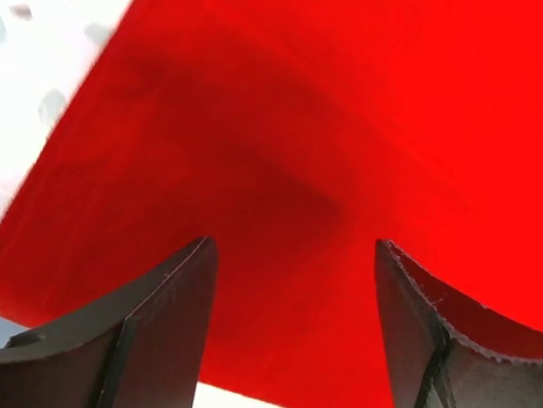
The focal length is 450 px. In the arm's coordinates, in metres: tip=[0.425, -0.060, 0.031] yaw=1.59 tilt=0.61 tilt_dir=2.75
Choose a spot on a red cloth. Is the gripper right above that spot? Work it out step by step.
Red cloth: at (439, 71)
Going straight down, the gripper lands at: (282, 226)
Error right in the image ≈ 0.059 m
Error up in the image ≈ 0.055 m
Image right, in the arm's axes = (cos(yaw), sin(yaw)) = (cos(1.59), sin(1.59)) = (-0.019, 1.000)
Image up, in the arm's axes = (-sin(yaw), cos(yaw)) = (-1.000, -0.019)
Move = error right · image right + error up · image up = 0.059 · (-0.019, 1.000) + 0.055 · (-1.000, -0.019) = (-0.056, 0.058) m
Goal = tip + move = (0.425, -0.060) + (-0.056, 0.058) = (0.369, -0.002) m
Length of the move = √((-0.056)² + 0.058²) = 0.081 m
Lined up (within 0.02 m)? 0.081 ≥ 0.02, so no
